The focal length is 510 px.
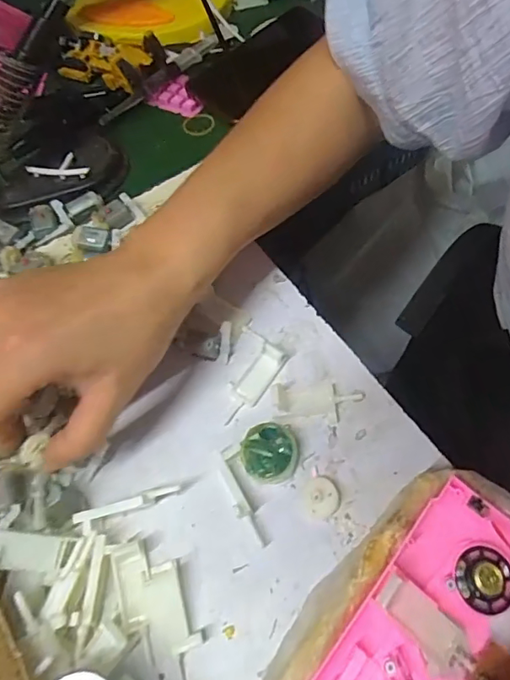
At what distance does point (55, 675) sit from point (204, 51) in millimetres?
509

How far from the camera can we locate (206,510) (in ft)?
1.067

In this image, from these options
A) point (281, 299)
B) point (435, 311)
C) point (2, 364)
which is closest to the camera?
point (2, 364)

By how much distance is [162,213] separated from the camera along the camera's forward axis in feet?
0.987

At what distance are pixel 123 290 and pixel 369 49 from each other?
0.207m

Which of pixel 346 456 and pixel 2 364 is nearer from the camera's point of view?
pixel 2 364

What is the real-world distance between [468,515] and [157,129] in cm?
41.4

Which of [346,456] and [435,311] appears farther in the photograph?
[435,311]

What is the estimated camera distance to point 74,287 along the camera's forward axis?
0.871 ft

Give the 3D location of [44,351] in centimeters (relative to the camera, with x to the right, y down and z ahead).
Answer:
(-9.7, 0.4, 25.2)

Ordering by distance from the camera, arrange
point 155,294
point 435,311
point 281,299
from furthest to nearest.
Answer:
point 435,311
point 281,299
point 155,294

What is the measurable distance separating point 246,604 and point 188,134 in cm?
38.1

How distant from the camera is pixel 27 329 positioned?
0.818 feet

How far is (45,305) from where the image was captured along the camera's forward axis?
25.6 cm

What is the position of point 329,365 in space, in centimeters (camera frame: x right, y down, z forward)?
(5.2, 1.6, 35.2)

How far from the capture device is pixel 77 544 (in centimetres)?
30.7

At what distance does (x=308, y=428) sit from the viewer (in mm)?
337

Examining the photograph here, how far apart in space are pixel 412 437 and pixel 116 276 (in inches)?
8.01

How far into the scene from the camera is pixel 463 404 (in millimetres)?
445

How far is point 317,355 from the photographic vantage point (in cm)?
35.6

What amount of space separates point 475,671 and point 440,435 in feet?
0.758

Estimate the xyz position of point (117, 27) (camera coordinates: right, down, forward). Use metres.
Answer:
(-0.148, -0.336, 0.525)
